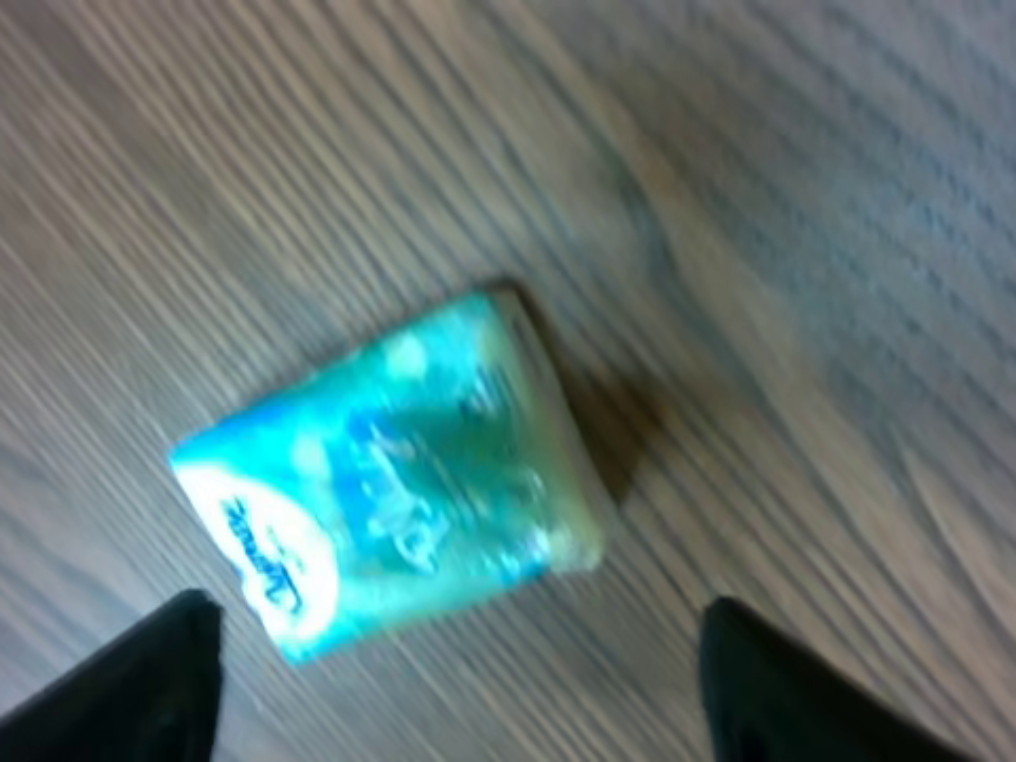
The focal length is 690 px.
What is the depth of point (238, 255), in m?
0.15
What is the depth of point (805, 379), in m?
0.13
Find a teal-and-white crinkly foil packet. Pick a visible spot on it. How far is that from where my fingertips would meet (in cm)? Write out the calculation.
Where the fingertips would meet: pixel (477, 630), depth ≈ 9.5 cm
Teal-and-white crinkly foil packet: pixel (392, 490), depth ≈ 11.9 cm
Forward = object depth − fingertip depth = 11.9 − 9.5 = 2.4 cm
Right of the fingertips ≈ -1.5 cm
Down from the fingertips ≈ -1.5 cm
Total distance = √(forward² + right² + down²) = √(2.4² + (-1.5)² + (-1.5)²) = 3.2 cm
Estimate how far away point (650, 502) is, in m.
0.14
